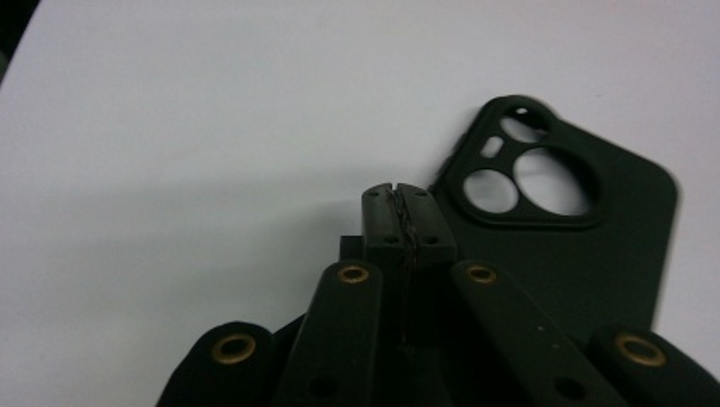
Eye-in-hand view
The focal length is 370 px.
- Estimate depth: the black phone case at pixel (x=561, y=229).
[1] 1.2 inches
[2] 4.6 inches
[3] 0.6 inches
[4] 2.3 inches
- 2
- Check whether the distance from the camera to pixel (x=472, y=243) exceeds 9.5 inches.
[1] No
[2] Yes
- 1
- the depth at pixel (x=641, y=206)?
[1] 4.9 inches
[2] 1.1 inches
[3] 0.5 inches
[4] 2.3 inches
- 1
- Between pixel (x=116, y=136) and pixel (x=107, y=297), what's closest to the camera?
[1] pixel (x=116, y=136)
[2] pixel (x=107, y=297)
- 2
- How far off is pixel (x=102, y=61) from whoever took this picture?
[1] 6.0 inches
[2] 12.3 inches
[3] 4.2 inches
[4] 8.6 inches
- 1
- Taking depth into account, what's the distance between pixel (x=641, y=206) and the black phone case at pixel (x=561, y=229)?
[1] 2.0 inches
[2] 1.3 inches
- 2
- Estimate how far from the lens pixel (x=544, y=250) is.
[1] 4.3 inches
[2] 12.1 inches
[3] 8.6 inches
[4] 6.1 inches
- 1
